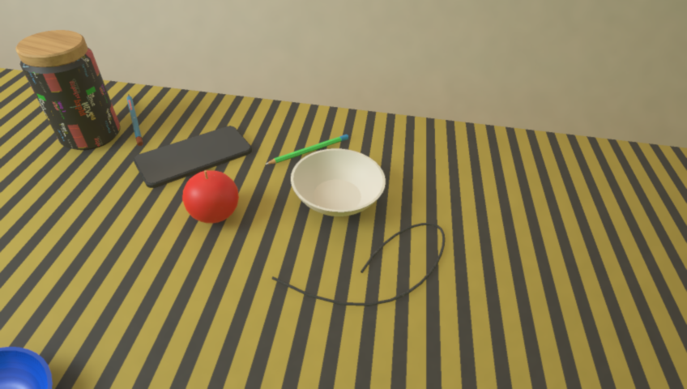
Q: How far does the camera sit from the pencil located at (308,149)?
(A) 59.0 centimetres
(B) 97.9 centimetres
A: (A)
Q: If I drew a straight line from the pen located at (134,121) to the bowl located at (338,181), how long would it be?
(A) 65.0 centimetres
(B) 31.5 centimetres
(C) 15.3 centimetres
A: (B)
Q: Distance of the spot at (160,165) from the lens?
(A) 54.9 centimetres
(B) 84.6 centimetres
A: (A)
